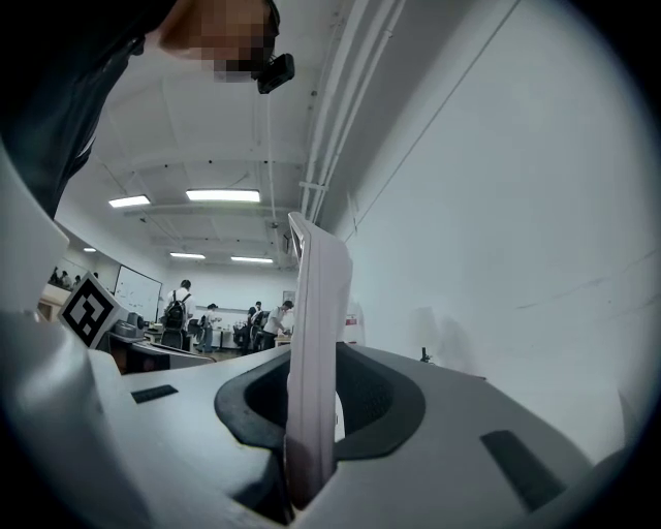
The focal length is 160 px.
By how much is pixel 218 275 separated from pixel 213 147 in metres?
4.08

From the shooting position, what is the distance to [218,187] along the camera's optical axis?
8.907ft

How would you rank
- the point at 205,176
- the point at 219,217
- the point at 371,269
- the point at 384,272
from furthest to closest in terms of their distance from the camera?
the point at 219,217 > the point at 205,176 > the point at 371,269 > the point at 384,272

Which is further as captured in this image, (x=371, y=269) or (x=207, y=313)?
(x=207, y=313)

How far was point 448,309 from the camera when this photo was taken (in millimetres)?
618

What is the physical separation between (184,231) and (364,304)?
17.531 feet

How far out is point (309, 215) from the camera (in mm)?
2668

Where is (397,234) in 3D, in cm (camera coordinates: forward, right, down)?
(107.7, 50.2, -22.2)

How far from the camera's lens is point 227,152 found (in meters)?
2.09

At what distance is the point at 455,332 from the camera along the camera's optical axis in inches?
21.95

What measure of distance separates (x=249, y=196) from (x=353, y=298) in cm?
207.3

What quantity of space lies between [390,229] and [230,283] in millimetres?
5258

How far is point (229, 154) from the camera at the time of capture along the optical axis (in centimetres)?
212.6

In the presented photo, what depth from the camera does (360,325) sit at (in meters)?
1.48

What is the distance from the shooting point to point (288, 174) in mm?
2660

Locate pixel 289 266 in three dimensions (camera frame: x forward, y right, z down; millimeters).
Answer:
(5181, -1317, 59)

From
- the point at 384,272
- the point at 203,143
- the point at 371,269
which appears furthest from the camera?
the point at 203,143

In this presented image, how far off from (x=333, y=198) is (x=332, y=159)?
1289 millimetres

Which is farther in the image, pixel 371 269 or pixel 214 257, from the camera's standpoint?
pixel 214 257

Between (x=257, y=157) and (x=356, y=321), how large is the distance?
297.0cm

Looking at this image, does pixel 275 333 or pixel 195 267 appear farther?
pixel 195 267

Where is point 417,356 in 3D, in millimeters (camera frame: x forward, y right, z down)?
(748, 514, 534)

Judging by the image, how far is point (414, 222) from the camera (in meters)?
0.90
